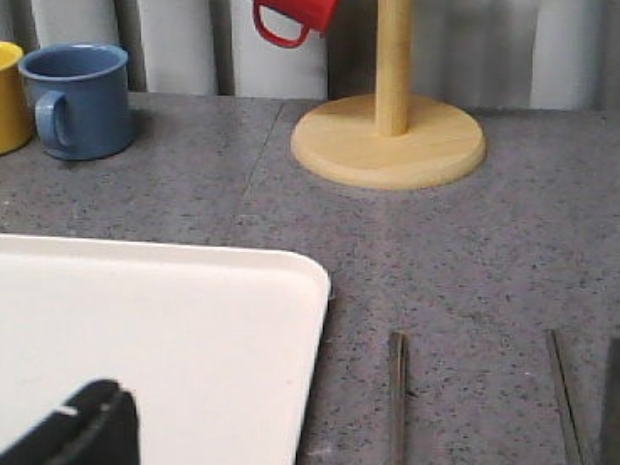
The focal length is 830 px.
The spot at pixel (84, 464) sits 10 cm from the camera.
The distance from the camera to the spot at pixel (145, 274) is 49 cm.
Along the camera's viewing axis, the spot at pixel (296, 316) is 45 cm out.
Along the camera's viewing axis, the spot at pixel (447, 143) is 61 cm out.
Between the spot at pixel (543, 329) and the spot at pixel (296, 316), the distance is 13 cm.
